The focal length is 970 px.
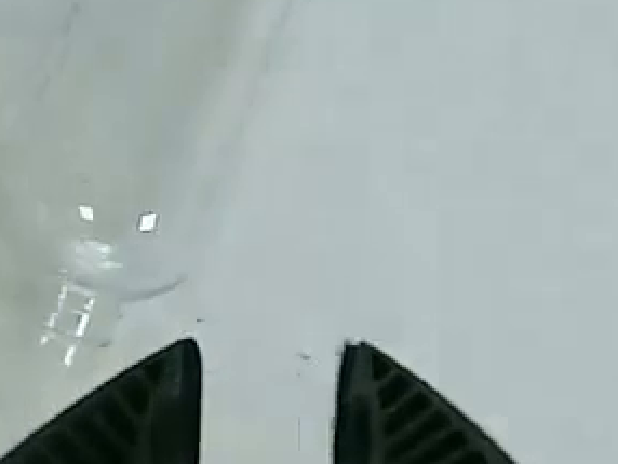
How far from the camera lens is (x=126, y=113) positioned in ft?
0.699

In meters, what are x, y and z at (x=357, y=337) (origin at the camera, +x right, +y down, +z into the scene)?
(0.012, 0.026, 0.237)

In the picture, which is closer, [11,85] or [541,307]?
[11,85]

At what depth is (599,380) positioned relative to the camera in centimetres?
26.2

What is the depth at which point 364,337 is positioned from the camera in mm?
237

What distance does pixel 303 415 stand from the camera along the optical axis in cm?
23.4

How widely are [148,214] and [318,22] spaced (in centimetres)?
5.9

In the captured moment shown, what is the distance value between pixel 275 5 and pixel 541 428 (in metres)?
0.129

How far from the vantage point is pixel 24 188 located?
20.7 centimetres

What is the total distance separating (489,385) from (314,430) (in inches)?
1.91

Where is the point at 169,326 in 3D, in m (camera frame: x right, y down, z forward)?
(-0.031, 0.021, 0.218)

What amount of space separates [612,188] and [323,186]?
0.081 metres

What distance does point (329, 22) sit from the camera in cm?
22.8

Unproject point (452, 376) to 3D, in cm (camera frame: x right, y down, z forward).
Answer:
(3.7, 3.7, 24.7)

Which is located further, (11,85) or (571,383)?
(571,383)

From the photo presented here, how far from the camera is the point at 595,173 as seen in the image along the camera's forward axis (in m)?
0.255

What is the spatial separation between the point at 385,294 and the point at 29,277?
0.279 ft

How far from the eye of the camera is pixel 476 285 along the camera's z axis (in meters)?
0.247

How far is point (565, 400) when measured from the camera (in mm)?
259
